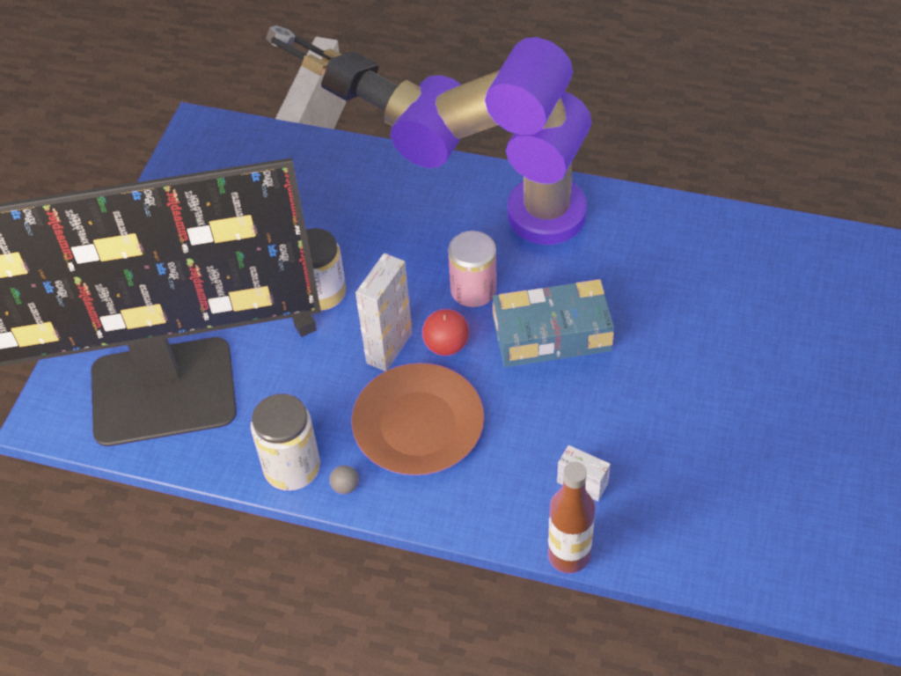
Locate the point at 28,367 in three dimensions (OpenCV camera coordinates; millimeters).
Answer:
(-1013, 71, 3259)

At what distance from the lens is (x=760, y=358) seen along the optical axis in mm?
2114

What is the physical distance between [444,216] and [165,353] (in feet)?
1.785

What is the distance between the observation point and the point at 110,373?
2.132 m

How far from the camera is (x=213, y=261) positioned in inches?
74.39

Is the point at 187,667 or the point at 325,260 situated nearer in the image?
the point at 325,260

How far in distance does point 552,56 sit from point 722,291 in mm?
473

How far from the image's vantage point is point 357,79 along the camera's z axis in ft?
7.164

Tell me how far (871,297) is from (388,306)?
2.563 feet

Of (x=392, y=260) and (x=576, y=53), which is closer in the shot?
(x=392, y=260)

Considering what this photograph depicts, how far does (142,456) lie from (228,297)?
0.293m

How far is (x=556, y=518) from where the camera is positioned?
1.806 m

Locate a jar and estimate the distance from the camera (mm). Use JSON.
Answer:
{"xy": [285, 441], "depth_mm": 1900}

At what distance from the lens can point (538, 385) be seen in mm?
2101

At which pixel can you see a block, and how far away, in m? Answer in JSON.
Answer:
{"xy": [304, 325], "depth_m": 2.152}

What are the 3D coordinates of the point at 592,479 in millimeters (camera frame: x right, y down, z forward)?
(203, 201, 1937)

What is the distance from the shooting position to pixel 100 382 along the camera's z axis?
2.123 metres

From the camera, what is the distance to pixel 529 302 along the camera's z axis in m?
2.114

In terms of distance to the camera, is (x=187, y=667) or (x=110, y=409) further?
(x=187, y=667)
